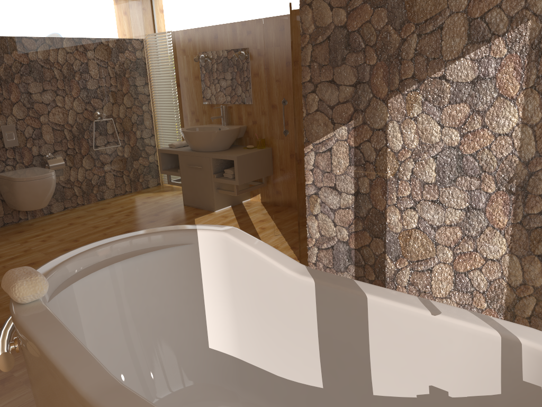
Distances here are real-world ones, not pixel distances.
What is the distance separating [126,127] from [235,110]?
1394 mm

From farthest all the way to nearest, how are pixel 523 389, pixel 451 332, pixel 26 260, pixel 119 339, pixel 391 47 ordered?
1. pixel 26 260
2. pixel 391 47
3. pixel 119 339
4. pixel 451 332
5. pixel 523 389

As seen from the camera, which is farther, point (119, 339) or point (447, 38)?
point (447, 38)

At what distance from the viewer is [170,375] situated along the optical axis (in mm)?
1875

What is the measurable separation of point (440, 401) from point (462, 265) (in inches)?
42.8

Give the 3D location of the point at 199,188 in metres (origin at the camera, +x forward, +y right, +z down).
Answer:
(4.62, -0.71, -0.15)

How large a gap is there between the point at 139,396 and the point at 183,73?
14.7 ft

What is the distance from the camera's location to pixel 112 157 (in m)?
5.22

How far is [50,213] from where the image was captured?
15.6 ft

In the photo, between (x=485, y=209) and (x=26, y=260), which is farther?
(x=26, y=260)

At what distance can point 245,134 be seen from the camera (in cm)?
473

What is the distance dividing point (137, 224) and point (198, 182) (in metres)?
0.72

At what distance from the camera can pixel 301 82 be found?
2.66 meters

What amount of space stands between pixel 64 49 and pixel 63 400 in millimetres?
4303

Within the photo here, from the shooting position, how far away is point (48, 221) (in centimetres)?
455

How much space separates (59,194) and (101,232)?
103 cm

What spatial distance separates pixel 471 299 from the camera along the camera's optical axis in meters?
2.34

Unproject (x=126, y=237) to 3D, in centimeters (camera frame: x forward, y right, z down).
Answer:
(183, -57, 13)

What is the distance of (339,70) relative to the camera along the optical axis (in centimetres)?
249

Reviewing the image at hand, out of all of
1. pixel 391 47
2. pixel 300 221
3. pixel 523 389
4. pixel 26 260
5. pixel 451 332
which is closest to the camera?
pixel 523 389

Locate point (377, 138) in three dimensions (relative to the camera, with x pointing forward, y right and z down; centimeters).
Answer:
(245, 56, -34)

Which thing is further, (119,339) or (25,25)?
(25,25)

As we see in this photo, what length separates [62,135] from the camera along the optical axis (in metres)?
4.74
